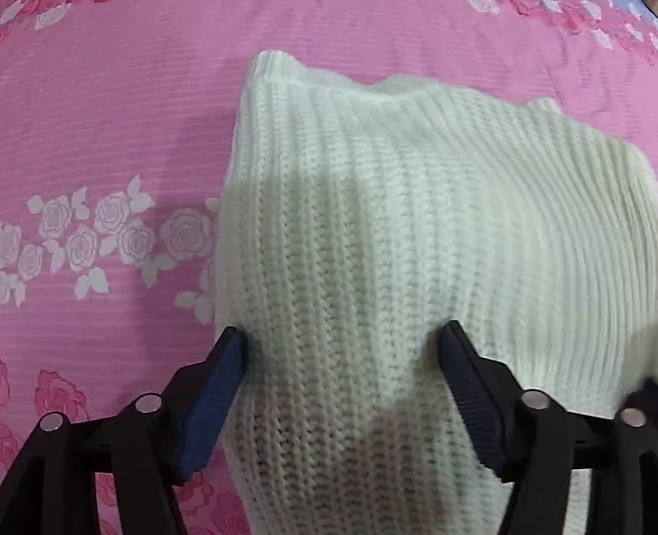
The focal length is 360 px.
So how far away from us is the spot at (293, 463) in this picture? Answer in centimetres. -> Roughly 10 centimetres
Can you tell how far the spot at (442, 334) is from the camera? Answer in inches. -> Roughly 4 inches
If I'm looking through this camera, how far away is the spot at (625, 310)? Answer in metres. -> Roughly 0.14 metres
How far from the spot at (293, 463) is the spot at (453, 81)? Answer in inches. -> Roughly 9 inches
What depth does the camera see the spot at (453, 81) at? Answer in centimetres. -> Roughly 21 centimetres
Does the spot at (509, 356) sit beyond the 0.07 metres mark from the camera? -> Yes
